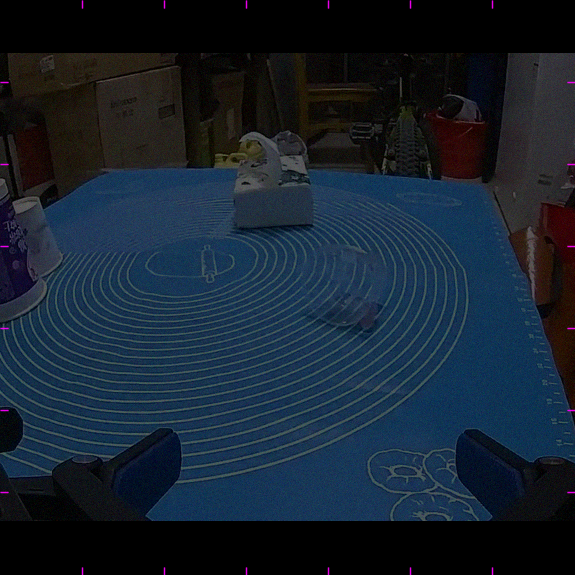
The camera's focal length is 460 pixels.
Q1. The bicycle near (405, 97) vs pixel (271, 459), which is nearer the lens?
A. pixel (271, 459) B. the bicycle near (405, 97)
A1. A

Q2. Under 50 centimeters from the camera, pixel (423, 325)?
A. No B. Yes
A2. B

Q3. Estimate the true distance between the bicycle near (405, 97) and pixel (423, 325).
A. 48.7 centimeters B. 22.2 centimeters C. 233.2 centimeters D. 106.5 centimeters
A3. D

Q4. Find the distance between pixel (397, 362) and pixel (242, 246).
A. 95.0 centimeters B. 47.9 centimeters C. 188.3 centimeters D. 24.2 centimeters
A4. D

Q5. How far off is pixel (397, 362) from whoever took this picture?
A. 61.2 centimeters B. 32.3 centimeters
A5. B

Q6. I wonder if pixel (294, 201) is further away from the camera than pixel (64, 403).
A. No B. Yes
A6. B

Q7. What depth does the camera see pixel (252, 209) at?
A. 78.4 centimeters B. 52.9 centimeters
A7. B

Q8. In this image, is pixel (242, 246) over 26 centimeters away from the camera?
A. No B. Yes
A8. B

